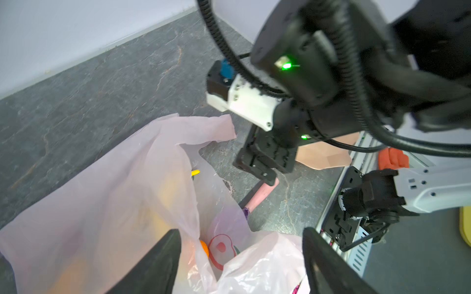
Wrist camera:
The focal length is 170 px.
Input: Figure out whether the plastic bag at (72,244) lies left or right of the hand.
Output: left
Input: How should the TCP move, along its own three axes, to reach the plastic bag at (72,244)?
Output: 28.7 cm to the left, then 18.8 cm down, then 12.1 cm forward
